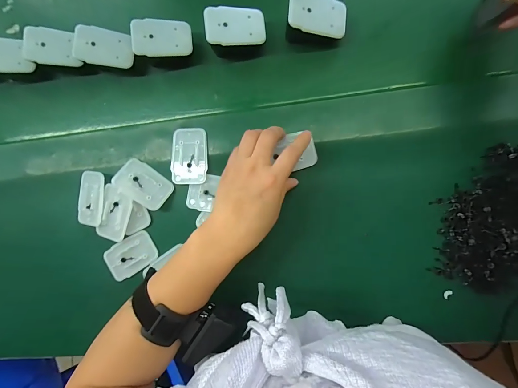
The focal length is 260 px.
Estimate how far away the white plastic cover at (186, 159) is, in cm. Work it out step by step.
Opposite edges: (189, 128), (188, 184)
Real span: about 7.0 cm
Span in pixels = sqrt((189 - 188)^2 + (184 - 128)^2) = 56 px
Distance = focal length * real span / span in pixels = 260 * 7.0 / 56 = 32.5 cm
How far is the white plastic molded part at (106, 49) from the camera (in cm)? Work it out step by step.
Opposite edges: (72, 44), (133, 53)
Real span: about 7.5 cm
Span in pixels = sqrt((133 - 72)^2 + (53 - 44)^2) = 62 px
Distance = focal length * real span / span in pixels = 260 * 7.5 / 62 = 31.5 cm
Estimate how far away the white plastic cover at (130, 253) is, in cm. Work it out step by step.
Opposite edges: (108, 269), (153, 242)
Real span: about 6.8 cm
Span in pixels = sqrt((153 - 108)^2 + (269 - 242)^2) = 52 px
Distance = focal length * real span / span in pixels = 260 * 6.8 / 52 = 34.0 cm
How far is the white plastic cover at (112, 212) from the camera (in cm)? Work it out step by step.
Opposite edges: (119, 188), (107, 239)
Real span: about 6.7 cm
Span in pixels = sqrt((119 - 107)^2 + (239 - 188)^2) = 52 px
Distance = focal length * real span / span in pixels = 260 * 6.7 / 52 = 33.5 cm
